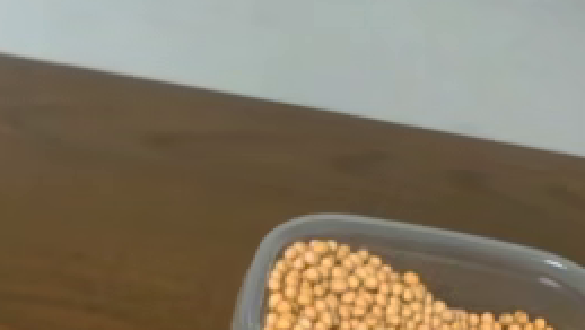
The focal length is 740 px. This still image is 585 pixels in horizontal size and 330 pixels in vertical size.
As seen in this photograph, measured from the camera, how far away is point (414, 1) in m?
0.580

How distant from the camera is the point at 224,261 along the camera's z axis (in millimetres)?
414

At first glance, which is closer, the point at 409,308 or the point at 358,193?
the point at 409,308

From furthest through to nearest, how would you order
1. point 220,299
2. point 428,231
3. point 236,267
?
1. point 236,267
2. point 220,299
3. point 428,231

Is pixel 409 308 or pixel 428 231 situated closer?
pixel 409 308

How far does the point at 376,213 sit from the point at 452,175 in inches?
3.77

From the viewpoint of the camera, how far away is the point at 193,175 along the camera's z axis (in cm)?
49.7

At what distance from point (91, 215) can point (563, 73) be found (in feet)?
1.268

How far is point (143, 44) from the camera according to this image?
618mm

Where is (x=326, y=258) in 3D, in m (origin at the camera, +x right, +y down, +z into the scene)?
(0.015, 0.040, 0.309)

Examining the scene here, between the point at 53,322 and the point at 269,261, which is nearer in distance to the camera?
the point at 269,261

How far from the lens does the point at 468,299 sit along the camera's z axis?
0.322 m

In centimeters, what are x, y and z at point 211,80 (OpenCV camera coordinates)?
(-6.6, -7.0, 62.5)

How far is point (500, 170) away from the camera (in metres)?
0.561

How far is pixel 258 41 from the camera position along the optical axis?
23.91 inches

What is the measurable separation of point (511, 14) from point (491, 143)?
10.5 cm

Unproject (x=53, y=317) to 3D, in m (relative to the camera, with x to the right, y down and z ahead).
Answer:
(-0.114, 0.074, 0.356)

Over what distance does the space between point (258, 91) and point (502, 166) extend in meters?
0.210

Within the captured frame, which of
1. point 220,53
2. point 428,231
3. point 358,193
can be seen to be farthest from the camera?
point 220,53

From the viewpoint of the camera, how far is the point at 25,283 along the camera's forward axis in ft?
1.234

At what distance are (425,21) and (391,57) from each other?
3.9 cm

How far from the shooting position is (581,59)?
58.5cm

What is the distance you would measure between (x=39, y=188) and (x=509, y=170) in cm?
34.0
